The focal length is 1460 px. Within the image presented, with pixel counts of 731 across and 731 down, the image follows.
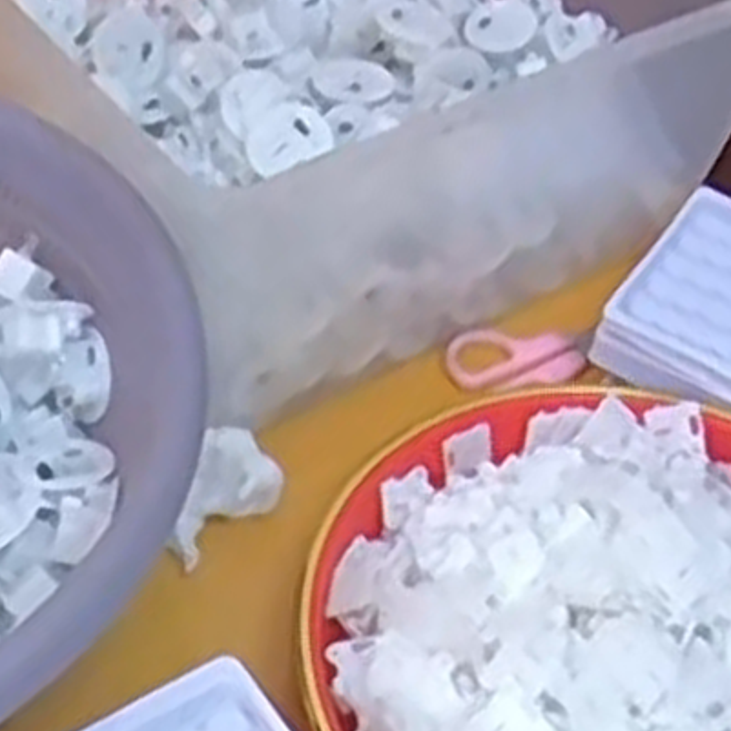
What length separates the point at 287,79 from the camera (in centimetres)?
58.7

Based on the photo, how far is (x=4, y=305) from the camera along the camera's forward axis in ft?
1.60

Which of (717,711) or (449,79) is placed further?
(449,79)

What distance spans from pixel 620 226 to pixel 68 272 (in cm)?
25.5

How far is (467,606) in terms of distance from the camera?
0.46 meters

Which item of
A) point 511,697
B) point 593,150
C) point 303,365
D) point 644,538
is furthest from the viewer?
point 593,150

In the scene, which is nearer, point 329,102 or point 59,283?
point 59,283

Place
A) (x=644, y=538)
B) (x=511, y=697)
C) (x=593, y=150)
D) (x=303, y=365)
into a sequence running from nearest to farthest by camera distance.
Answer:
1. (x=511, y=697)
2. (x=644, y=538)
3. (x=303, y=365)
4. (x=593, y=150)

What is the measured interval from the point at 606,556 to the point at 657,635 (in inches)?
1.24

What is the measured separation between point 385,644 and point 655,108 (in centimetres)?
28.1

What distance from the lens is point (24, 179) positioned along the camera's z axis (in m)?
0.50

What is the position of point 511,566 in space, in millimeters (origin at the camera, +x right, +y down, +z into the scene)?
(47, 65, 476)

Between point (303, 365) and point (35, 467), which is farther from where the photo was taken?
point (303, 365)

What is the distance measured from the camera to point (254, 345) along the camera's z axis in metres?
0.53

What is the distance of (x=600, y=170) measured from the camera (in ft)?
2.06

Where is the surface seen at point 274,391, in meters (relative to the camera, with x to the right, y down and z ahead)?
(-0.034, 0.010, 0.544)

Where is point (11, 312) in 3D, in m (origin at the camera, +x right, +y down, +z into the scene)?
(-0.119, -0.018, 0.485)

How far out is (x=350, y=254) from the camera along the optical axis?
0.55 m

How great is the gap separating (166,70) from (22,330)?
0.540 ft

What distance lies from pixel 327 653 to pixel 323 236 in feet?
0.51

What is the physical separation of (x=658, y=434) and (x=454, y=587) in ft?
0.37

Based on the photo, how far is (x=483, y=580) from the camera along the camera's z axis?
472 mm

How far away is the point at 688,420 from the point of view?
0.54 metres
